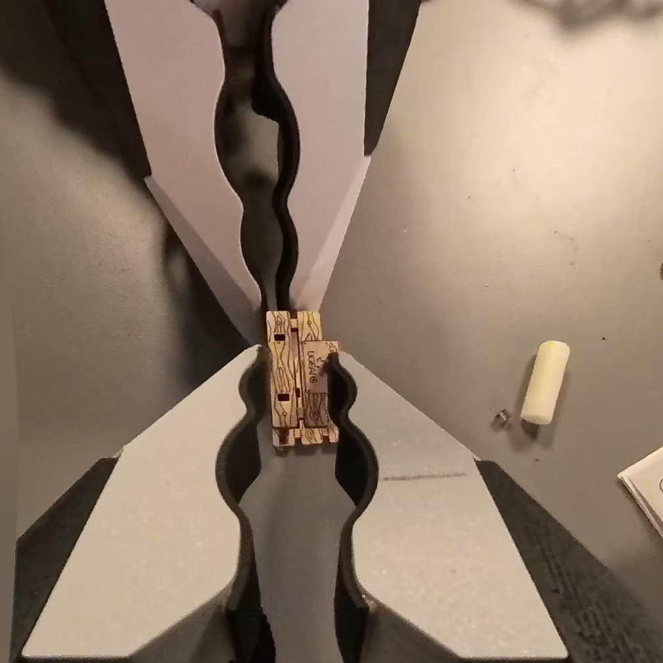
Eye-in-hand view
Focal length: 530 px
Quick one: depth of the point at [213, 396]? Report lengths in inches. 4.4
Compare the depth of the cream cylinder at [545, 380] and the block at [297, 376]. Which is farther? cream cylinder
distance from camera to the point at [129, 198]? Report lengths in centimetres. 20.2
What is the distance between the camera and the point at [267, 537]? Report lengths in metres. 0.156
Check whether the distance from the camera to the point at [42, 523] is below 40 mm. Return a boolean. false
